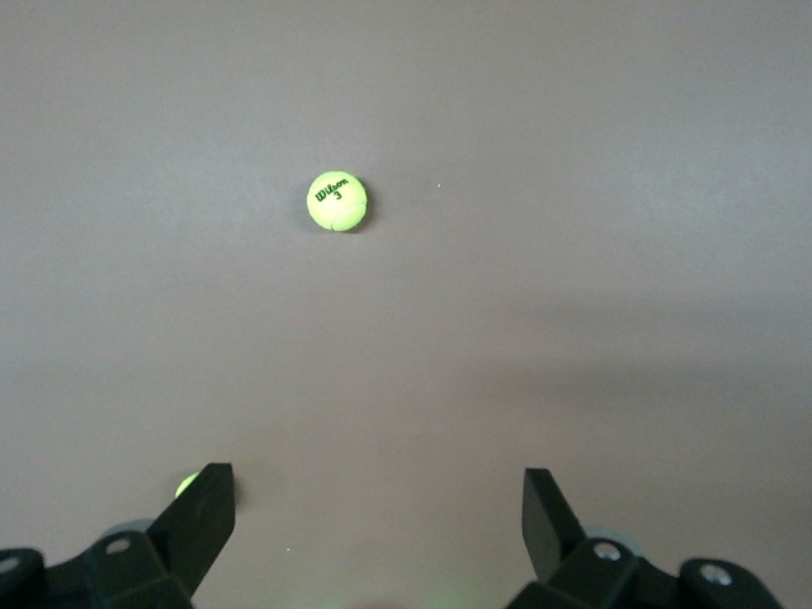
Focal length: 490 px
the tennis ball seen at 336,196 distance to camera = 55 centimeters
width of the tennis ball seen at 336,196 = 7 centimeters
